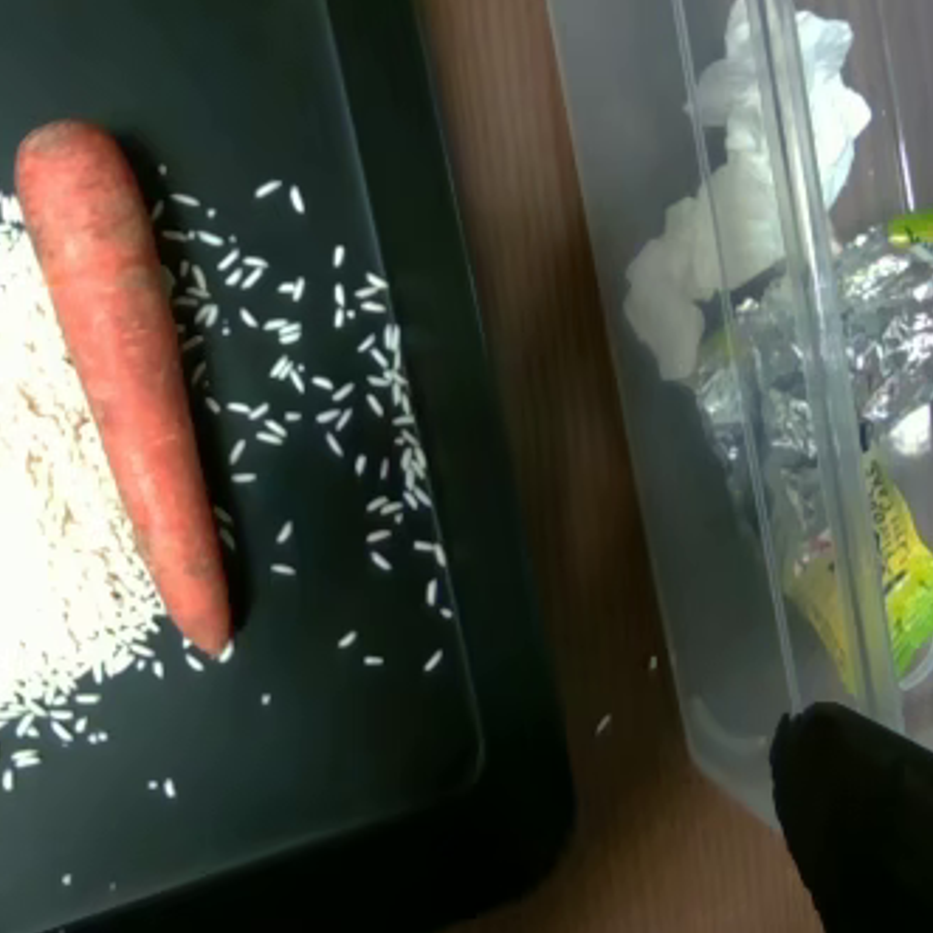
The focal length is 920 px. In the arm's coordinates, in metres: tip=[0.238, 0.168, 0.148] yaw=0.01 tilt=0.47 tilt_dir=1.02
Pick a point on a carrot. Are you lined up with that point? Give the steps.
Carrot: at (74, 178)
Where the gripper would land: (198, 535)
Gap right in the picture ≈ -0.029 m
Gap up in the picture ≈ 0.086 m
Picture right, in the arm's axes = (cos(yaw), sin(yaw)) = (cos(0.01), sin(0.01)) = (1.000, 0.010)
Picture up, in the arm's axes = (-sin(yaw), cos(yaw)) = (-0.010, 1.000)
Move = gap right · picture right + gap up · picture up = -0.029 · (1.000, 0.010) + 0.086 · (-0.010, 1.000) = (-0.030, 0.086) m
New position = tip + move = (0.238, 0.168) + (-0.030, 0.086) = (0.208, 0.254) m
Distance to move = √((-0.030)² + 0.086²) = 0.091 m
Lined up (within 0.02 m)? 0.091 ≥ 0.02, so no
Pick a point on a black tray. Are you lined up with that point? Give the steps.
Black tray: at (362, 816)
Where the gripper would land: (198, 535)
Gap right in the picture ≈ 0.049 m
Gap up in the picture ≈ -0.087 m
Picture right, in the arm's axes = (cos(yaw), sin(yaw)) = (cos(0.01), sin(0.01)) = (1.000, 0.010)
Picture up, in the arm's axes = (-sin(yaw), cos(yaw)) = (-0.010, 1.000)
Move = gap right · picture right + gap up · picture up = 0.049 · (1.000, 0.010) + (-0.087) · (-0.010, 1.000) = (0.050, -0.087) m
New position = tip + move = (0.238, 0.168) + (0.050, -0.087) = (0.288, 0.081) m
Distance to move = √(0.050² + (-0.087)²) = 0.100 m
Lined up (within 0.02 m)? 0.100 ≥ 0.02, so no
